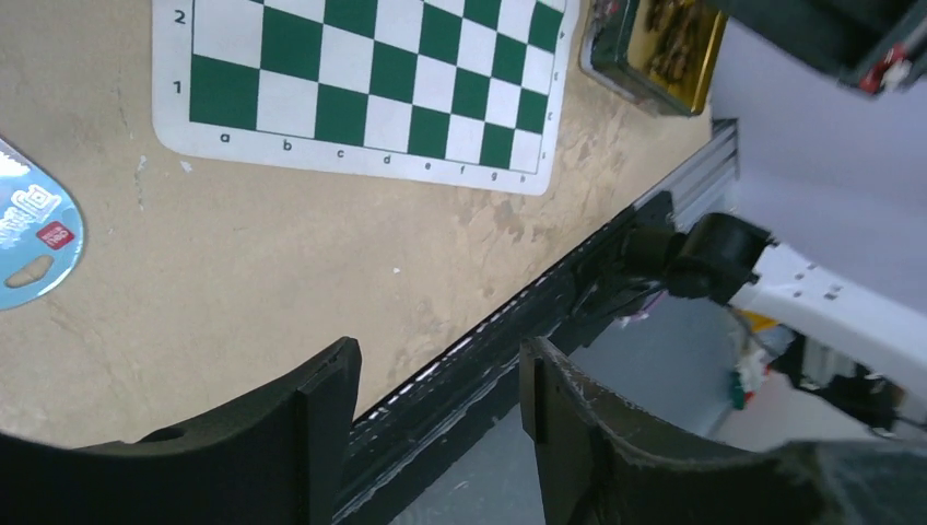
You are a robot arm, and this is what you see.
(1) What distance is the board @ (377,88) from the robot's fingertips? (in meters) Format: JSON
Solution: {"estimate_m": 0.25}
